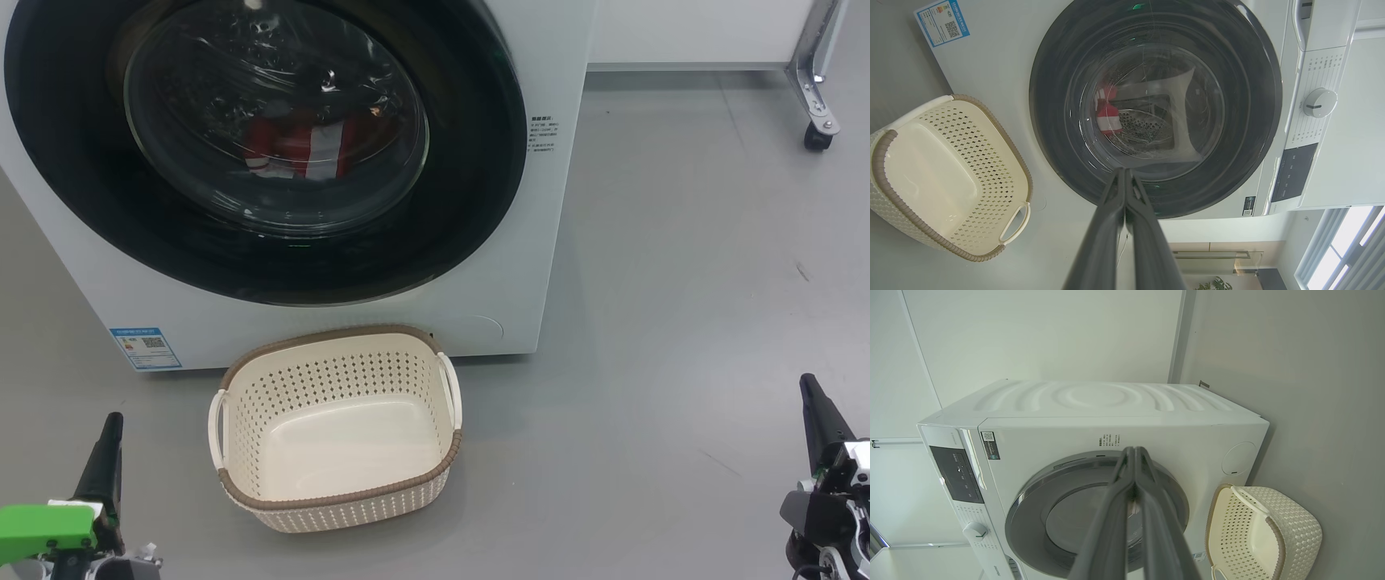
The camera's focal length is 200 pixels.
[INFO] estimated depth of the surface at (x=1275, y=169): 0.354 meters.
[INFO] farther from lens, the surface at (x=1313, y=200) or the surface at (x=1295, y=121): The surface at (x=1313, y=200).
[INFO] the surface at (x=1260, y=183) / the surface at (x=1313, y=200) distance: 0.140 meters.
[INFO] range to the surface at (x=1286, y=165): 0.347 meters.
